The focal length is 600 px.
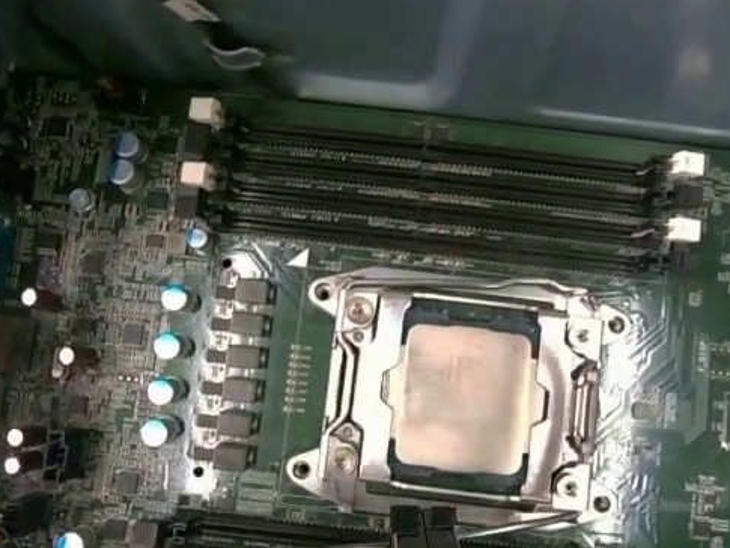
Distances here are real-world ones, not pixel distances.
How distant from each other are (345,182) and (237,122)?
0.126ft

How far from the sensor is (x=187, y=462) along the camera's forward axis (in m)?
0.185

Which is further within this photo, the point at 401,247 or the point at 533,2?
the point at 401,247

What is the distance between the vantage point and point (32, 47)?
18.6 centimetres

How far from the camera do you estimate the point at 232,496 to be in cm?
18.3

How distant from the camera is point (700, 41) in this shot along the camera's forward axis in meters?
0.143

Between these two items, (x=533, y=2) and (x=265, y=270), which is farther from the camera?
(x=265, y=270)

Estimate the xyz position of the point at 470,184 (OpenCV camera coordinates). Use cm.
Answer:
(3.4, -2.9, 19.2)

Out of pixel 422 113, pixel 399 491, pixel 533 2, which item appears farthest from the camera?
pixel 422 113

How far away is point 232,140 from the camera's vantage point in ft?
0.620

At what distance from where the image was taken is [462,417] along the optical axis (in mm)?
177

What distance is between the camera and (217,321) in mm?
189

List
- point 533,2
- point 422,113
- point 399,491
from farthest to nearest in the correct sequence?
point 422,113 → point 399,491 → point 533,2

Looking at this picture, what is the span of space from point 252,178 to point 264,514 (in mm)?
105

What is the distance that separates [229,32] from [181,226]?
2.41 inches

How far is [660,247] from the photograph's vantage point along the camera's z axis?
0.179 metres

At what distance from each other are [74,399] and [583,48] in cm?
18.0

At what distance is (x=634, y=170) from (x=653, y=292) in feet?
0.130

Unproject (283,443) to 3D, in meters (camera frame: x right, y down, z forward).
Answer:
(-0.025, 0.053, 0.185)

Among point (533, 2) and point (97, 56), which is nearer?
point (533, 2)

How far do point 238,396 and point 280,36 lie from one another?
0.106 metres

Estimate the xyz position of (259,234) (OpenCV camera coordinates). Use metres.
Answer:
(-0.033, -0.013, 0.193)

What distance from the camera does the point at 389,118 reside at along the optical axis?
0.650 feet
